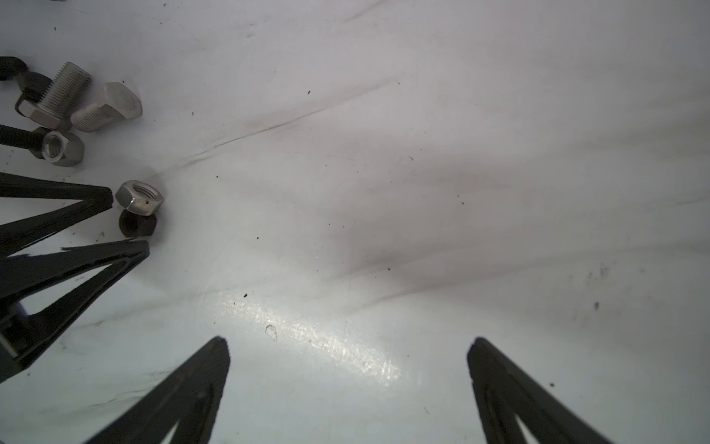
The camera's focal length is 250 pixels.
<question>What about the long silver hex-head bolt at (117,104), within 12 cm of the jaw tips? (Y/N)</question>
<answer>N.</answer>
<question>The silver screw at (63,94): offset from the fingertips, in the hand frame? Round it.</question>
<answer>Left by 22 cm, up by 8 cm and forward by 15 cm.</answer>
